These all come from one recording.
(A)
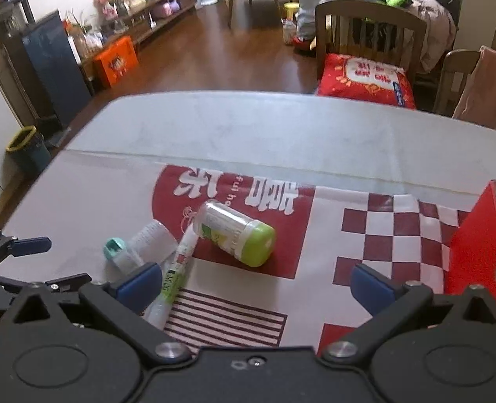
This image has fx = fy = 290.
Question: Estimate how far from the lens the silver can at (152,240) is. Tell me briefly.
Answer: 29.0 cm, roughly.

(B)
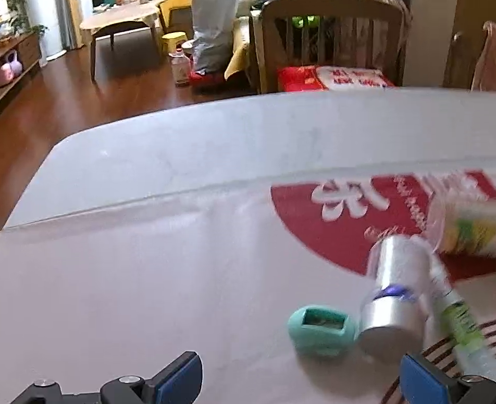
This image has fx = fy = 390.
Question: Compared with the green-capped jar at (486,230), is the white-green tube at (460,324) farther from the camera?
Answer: no

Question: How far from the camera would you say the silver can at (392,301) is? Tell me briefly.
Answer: That's 18.5 cm.

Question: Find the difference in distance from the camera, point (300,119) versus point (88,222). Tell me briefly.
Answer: That's about 10.9 cm.

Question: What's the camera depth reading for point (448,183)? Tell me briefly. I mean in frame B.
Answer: 32.4 cm, roughly.

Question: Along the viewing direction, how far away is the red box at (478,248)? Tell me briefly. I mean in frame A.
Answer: That's 19.9 cm.

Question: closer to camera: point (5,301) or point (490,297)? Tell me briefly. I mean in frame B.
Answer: Closer: point (490,297)

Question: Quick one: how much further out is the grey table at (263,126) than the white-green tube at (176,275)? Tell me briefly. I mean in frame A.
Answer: My estimate is 15.4 cm.

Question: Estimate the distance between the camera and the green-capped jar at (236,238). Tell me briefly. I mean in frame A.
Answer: 27.6 cm.

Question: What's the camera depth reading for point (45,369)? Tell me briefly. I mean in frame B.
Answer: Estimated at 20.9 cm.

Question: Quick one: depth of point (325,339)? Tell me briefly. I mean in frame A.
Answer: Somewhere near 23.9 cm.

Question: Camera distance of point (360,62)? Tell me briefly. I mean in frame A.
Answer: Close to 91.4 cm.

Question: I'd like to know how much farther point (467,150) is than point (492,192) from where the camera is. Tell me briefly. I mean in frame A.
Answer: The gap is 16.9 cm.

